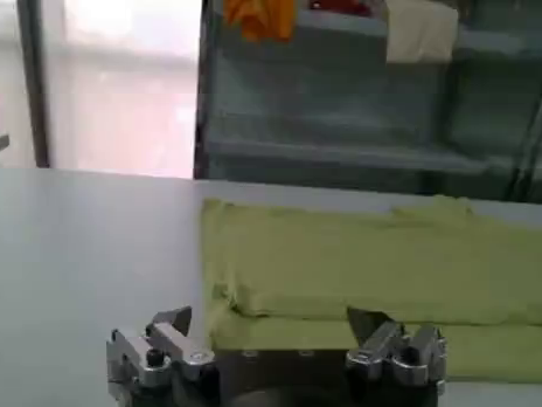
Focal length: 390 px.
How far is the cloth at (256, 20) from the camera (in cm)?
101.9
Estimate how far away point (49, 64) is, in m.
1.55
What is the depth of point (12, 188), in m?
0.50
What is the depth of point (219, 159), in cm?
147.5
